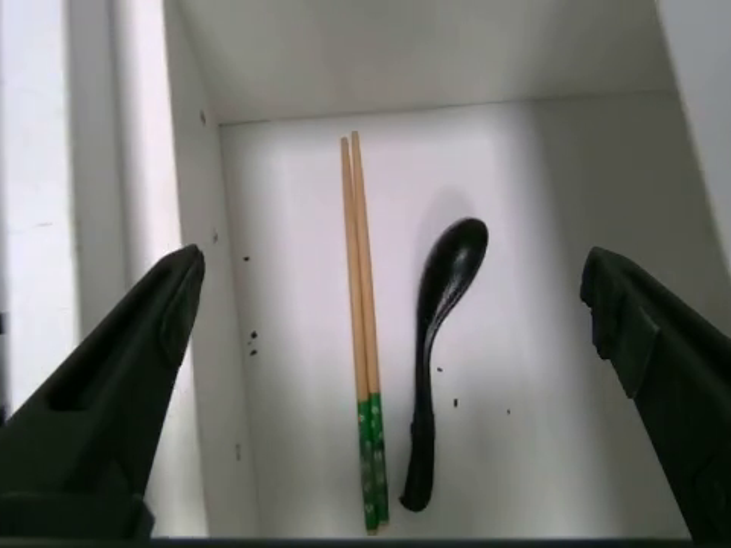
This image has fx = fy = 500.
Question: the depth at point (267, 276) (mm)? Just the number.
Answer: 279

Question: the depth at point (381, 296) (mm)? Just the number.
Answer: 278

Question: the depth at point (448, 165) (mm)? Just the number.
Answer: 291

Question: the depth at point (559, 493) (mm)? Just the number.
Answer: 266

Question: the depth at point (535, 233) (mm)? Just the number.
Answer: 285

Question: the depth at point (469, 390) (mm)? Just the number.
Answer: 273

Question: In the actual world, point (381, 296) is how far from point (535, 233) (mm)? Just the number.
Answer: 95

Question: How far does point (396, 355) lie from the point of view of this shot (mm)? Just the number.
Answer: 273

